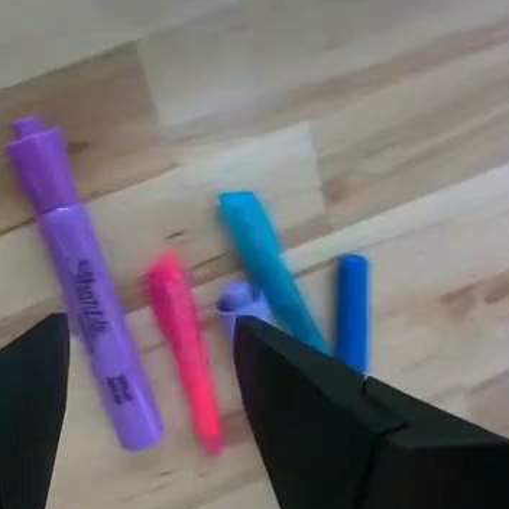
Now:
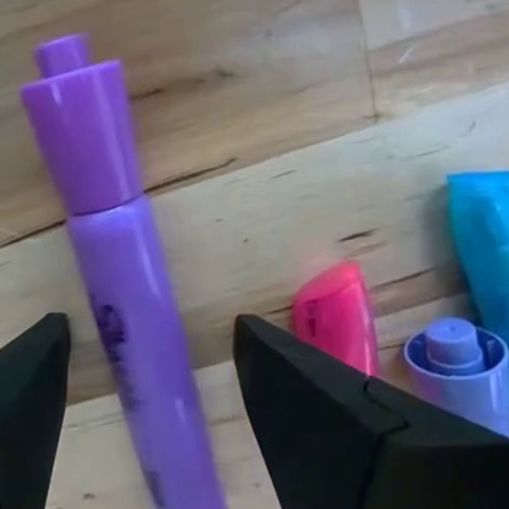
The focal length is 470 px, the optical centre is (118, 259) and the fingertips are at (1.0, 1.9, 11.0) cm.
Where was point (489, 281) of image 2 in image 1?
[253, 257]
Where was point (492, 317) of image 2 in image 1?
[258, 278]
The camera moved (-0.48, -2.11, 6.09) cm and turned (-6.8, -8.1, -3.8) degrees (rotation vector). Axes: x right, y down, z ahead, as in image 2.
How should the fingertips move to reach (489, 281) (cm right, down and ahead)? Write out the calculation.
Match in image 1: (253, 257)
Lens distortion: small
Without the rotation = (253, 257) rotated by (6.8, 8.1, 3.8) degrees = (331, 211)
Disparity in x = 331 − 489 = -158 px
Pixels from centre = 331 − 118 = 213 px
Depth = (focal length × move right − pixels from centre × move ahead) ÷ disparity = (470 × (-0.48) − 213 × 6.09) ÷ (-158) = (-225.6 − 1297.17) ÷ (-158) = -1522.77 ÷ (-158) = 9.6 cm
Right of the camera ≈ 7.7 cm
Down from the camera ≈ 0.5 cm
From the fingertips = (right, down, depth) − fingertips = (7.7, 0.5, 9.6) − (1.0, 1.9, 11.0) = (6.7, -1.4, -1.4) cm
Would closing now pinch that exact spot? no
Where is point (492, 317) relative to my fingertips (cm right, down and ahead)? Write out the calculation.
Match in image 1: (258, 278)
Lens distortion: small
Without the rotation = (258, 278) rotated by (6.8, 8.1, 3.8) degrees = (334, 234)
Disparity in x = 334 − 492 = -158 px
Pixels from centre = 334 − 118 = 216 px
Depth = (focal length × move right − pixels from centre × move ahead) ÷ disparity = (470 × (-0.48) − 216 × 6.09) ÷ (-158) = (-225.6 − 1315.44) ÷ (-158) = -1541.04 ÷ (-158) = 9.8 cm
Right of the camera = (x − centre x) × depth ÷ focal length = (492 − 118) × 9.8 ÷ 470 = 7.8 cm
Down from the camera = (y − centre y) × depth ÷ focal length = (317 − 259) × 9.8 ÷ 470 = 1.2 cm
From the fingertips = (right, down, depth) − fingertips = (7.8, 1.2, 9.8) − (1.0, 1.9, 11.0) = (6.8, -0.7, -1.2) cm
Would closing now pinch that exact spot? no
